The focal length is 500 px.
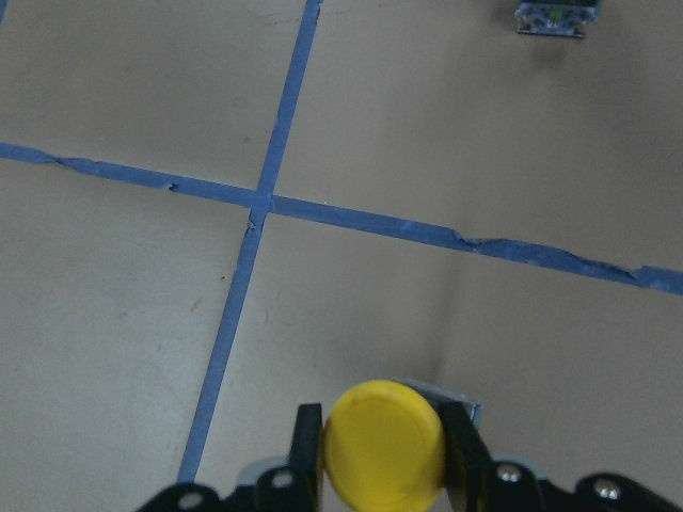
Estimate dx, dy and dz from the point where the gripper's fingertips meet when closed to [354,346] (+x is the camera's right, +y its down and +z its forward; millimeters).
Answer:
(-6, -13, 86)

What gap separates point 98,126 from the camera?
12.26 inches

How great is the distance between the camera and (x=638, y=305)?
0.215m

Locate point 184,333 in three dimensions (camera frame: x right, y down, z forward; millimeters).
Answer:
(-87, 42, 272)

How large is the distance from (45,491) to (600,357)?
0.993ft

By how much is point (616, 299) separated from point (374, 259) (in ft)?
0.363

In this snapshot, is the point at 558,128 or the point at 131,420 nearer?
the point at 558,128

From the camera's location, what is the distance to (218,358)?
264mm

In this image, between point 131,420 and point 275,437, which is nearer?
point 275,437

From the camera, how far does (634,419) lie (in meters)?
0.209

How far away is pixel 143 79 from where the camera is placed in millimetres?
308

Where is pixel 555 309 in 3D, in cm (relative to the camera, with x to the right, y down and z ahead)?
(9.5, 2.4, 22.4)

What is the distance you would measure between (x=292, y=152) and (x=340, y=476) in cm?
17.7

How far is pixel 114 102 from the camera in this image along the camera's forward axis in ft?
1.020

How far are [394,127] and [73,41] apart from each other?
231 mm

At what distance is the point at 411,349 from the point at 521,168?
102 millimetres

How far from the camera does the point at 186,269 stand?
0.912 ft

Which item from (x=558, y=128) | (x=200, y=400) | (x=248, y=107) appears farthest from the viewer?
(x=248, y=107)

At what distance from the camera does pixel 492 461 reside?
0.121 meters

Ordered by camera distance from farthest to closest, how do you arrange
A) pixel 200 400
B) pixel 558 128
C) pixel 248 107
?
pixel 248 107 > pixel 200 400 > pixel 558 128

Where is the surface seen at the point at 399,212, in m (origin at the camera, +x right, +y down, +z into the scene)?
(0.028, -0.022, 0.250)

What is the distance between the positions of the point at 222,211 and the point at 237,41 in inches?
4.09

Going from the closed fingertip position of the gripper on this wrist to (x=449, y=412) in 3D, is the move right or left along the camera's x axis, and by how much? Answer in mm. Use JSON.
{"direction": "right", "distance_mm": 20}

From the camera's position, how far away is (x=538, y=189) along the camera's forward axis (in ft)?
0.769

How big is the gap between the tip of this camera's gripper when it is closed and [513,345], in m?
0.095

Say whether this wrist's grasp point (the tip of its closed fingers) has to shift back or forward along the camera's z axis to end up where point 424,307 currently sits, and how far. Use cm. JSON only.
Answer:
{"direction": "forward", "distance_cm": 7.9}

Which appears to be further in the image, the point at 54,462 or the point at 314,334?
the point at 54,462
